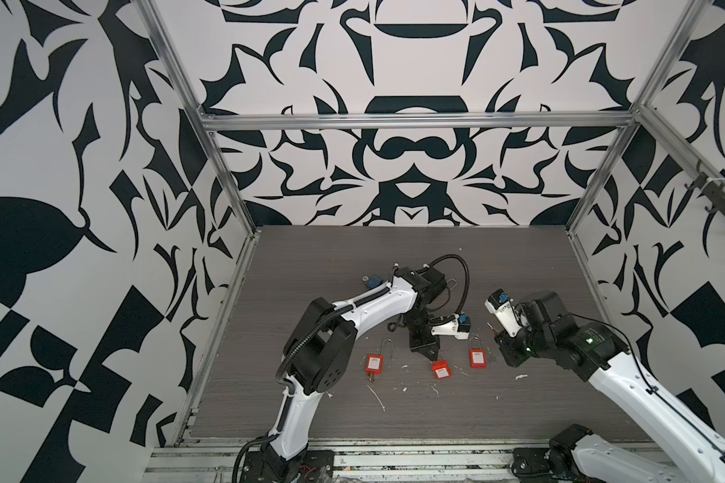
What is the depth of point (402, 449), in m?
0.789
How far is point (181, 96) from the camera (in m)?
0.885
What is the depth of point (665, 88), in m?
0.872
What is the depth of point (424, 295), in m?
0.692
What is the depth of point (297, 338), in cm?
54.9
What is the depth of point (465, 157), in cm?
108.6
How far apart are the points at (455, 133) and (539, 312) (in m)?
0.645
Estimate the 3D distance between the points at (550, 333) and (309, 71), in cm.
83.5
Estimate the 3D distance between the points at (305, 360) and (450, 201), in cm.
84.5
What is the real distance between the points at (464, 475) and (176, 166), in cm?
102.5
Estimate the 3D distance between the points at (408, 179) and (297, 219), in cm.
44.4
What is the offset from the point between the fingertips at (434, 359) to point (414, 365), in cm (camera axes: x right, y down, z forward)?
-4.7, 3.3, 5.7
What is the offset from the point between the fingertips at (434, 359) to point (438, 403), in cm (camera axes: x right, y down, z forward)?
0.8, 11.0, -0.5
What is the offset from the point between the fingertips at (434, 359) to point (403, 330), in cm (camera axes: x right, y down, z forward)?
-7.9, -8.5, -6.5
